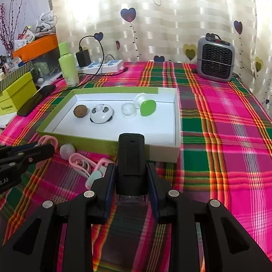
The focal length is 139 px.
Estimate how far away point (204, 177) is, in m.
0.16
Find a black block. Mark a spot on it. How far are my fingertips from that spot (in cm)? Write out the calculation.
Where the fingertips would meet: pixel (130, 170), depth ≈ 12.9 cm
Black block: pixel (131, 161), depth ≈ 11.2 cm
Forward = object depth - fingertip depth = 11.2 - 12.9 = -1.7 cm
Right of the fingertips ≈ 0.1 cm
Down from the fingertips ≈ -1.3 cm
Total distance = √(forward² + right² + down²) = √((-1.7)² + 0.1² + (-1.3)²) = 2.1 cm
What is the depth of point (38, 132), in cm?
21.1
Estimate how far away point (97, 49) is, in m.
0.55
